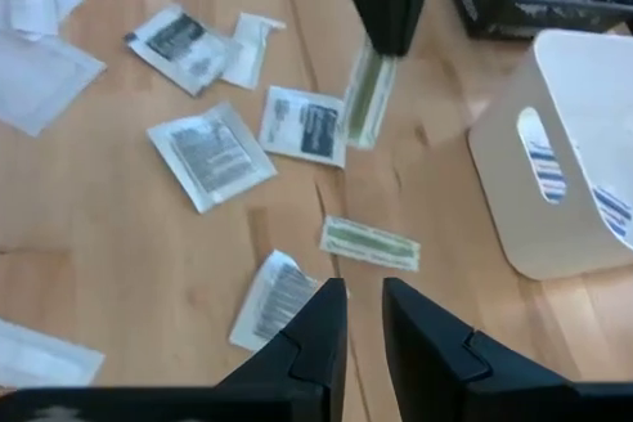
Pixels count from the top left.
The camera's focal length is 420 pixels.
width of the dark-printed square at pixel 319,116: 2 cm
